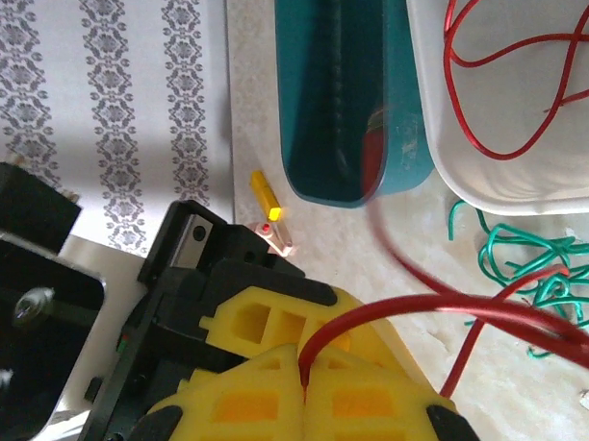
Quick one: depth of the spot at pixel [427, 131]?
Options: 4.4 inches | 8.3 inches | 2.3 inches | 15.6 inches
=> 8.3 inches
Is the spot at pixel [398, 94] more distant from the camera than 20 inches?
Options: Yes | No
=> No
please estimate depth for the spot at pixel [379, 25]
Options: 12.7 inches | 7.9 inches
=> 12.7 inches
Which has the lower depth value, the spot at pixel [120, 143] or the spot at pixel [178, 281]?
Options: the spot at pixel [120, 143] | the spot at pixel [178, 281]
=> the spot at pixel [178, 281]
